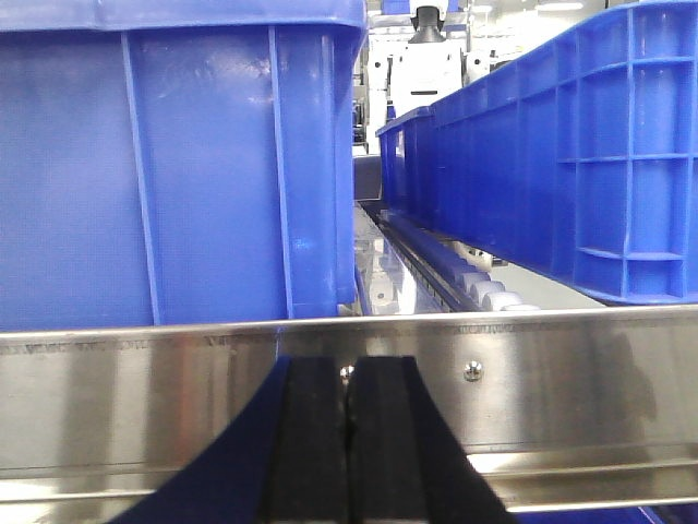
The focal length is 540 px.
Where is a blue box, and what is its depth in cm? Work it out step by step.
Position in the image: (563, 171)
Edge pixels: (562, 34), (562, 281)
Size in pixels = 281 - 34 = 247 px
Real size: about 15.4 cm
Distance from the camera = focal length * real size / size in pixels = 540 * 15.4 / 247 = 33.7 cm
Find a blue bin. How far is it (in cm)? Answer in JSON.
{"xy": [176, 133], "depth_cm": 25.1}
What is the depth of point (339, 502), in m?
0.072
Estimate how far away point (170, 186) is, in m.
0.255
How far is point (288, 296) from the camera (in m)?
0.274
